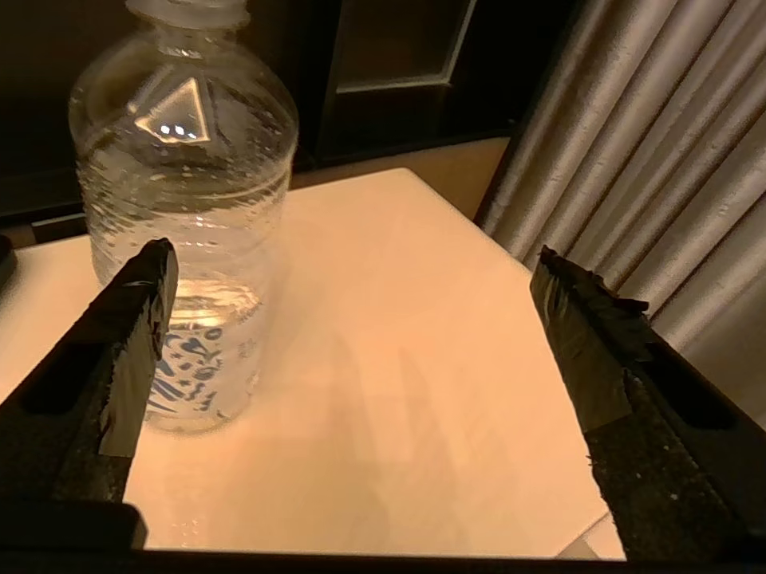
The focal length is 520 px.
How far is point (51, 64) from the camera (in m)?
0.388
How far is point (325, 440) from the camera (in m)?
0.245
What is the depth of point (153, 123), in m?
0.135
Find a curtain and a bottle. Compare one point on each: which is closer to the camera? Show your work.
Curtain: at (673, 143), depth ≈ 57.1 cm
Bottle: at (187, 198), depth ≈ 14.5 cm
Comparison: 14.5 < 57.1
Closer to the camera: bottle
